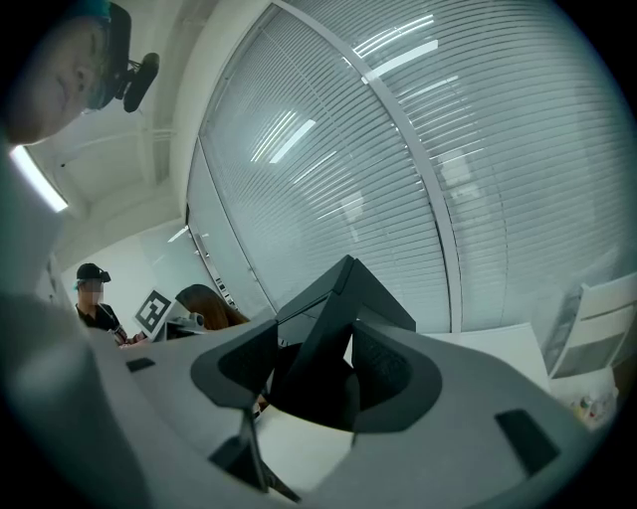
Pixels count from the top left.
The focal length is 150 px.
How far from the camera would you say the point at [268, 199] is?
71.4 cm

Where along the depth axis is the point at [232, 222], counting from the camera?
102.2 cm

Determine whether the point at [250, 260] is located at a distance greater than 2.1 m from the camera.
nope

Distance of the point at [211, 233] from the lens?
142.8 cm

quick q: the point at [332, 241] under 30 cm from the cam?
nope

